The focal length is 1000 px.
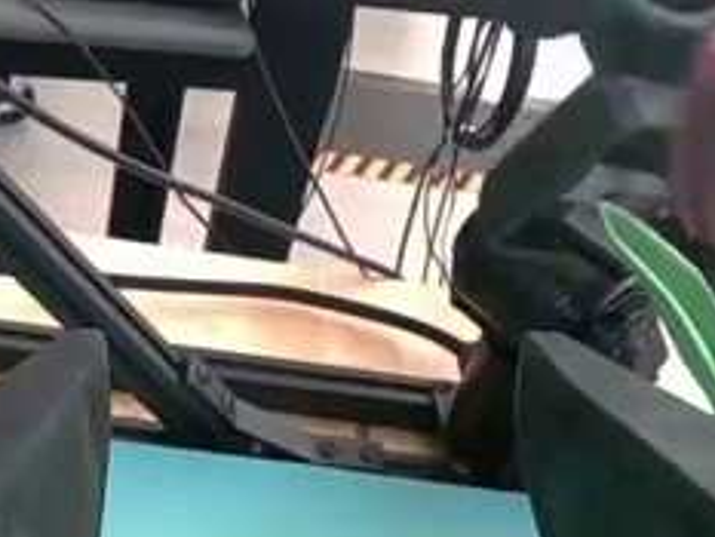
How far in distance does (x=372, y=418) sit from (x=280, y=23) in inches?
13.14

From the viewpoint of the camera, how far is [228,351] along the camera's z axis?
20.50 inches

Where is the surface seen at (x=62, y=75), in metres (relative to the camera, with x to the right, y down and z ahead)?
(-0.210, -0.137, 0.679)

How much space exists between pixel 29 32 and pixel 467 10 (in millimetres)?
324

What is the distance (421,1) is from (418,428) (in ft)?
1.158

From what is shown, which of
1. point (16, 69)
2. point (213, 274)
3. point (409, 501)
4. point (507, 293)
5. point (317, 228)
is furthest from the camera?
point (317, 228)

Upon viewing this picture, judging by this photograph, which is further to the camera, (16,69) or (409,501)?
(16,69)

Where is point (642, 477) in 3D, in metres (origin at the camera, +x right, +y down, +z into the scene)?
(0.022, 0.016, 0.083)

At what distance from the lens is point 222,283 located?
563 millimetres

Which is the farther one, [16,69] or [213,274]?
[16,69]

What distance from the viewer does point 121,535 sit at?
16.77 inches

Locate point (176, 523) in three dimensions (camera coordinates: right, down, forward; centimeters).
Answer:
(-8.1, 11.2, 43.9)

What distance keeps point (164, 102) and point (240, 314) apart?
242 mm

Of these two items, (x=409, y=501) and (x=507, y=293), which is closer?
(x=507, y=293)

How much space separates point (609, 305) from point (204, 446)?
0.599 feet

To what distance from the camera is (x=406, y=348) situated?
562mm

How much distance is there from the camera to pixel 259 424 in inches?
17.70

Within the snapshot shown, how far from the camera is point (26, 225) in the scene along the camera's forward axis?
37.4cm

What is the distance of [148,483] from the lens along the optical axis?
45.1cm

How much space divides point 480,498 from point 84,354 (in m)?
0.414

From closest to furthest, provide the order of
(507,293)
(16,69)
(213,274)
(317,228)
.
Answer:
1. (507,293)
2. (213,274)
3. (16,69)
4. (317,228)

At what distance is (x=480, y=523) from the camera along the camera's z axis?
0.479 metres

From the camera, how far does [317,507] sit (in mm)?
464
